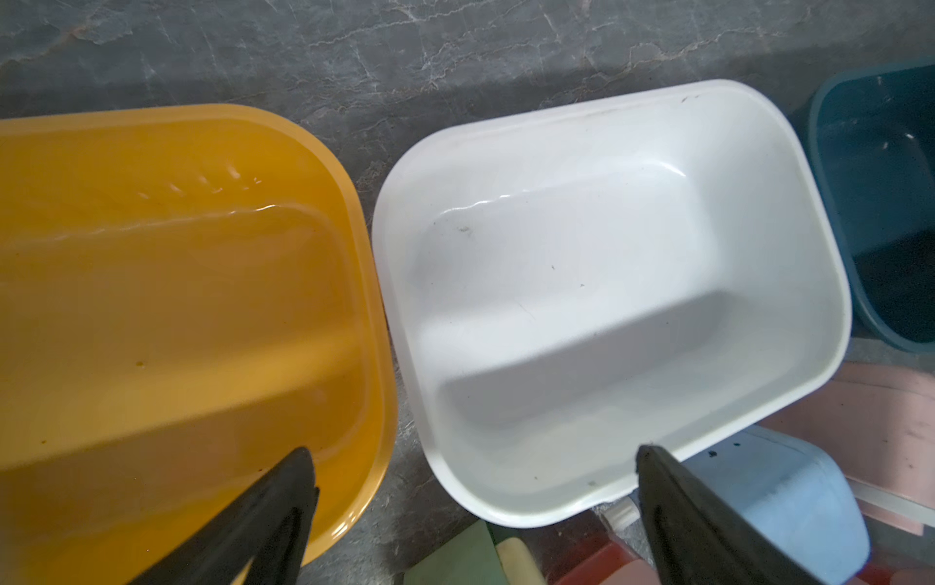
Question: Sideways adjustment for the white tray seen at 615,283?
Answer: right: 3.9 inches

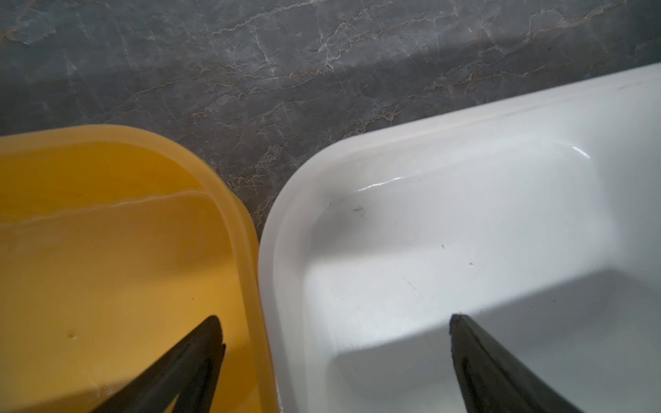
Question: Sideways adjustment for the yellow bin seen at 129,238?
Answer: left: 4.8 inches

